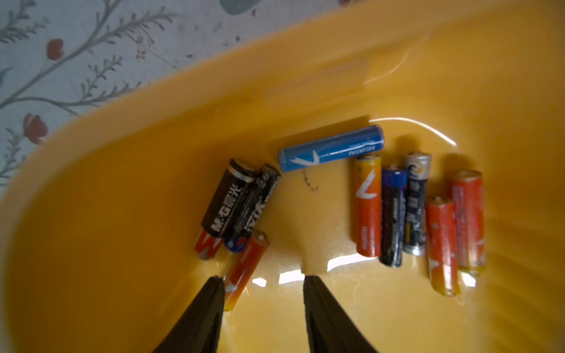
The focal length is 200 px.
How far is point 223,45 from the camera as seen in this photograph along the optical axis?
0.089 meters

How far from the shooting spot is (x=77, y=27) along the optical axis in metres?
0.094

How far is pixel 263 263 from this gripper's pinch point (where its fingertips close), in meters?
0.010

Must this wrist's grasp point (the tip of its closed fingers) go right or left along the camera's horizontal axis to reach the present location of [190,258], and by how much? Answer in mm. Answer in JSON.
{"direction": "left", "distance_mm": 40}

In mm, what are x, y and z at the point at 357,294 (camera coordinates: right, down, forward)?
(45, 57, 100)

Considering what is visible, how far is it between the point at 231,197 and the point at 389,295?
0.297ft

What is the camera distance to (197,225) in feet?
0.329

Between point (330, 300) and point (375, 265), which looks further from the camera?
point (375, 265)

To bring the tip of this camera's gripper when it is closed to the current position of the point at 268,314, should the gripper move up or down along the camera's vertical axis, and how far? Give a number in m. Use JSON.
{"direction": "down", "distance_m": 0.021}

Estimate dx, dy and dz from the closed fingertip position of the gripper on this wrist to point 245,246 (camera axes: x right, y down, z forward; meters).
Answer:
(-0.012, -0.018, 0.000)

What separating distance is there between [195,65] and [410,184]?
10.8 centimetres

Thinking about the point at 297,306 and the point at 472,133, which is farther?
the point at 297,306

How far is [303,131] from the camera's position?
0.089m

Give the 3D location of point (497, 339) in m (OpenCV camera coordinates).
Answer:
(0.109, 0.073, 0.094)

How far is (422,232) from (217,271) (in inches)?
3.90

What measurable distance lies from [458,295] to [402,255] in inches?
1.51

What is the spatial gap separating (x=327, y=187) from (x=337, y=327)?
0.050 metres

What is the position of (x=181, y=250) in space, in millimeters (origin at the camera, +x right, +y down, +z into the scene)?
(-43, 35, 99)

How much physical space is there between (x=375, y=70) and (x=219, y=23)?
69 mm

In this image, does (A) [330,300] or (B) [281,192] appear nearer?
(A) [330,300]

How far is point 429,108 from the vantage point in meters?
0.082

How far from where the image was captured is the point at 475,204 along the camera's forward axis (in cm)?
8.1

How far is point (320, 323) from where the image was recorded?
0.068 metres

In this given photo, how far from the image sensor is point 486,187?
85 millimetres

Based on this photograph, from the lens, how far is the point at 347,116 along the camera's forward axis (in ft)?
0.281
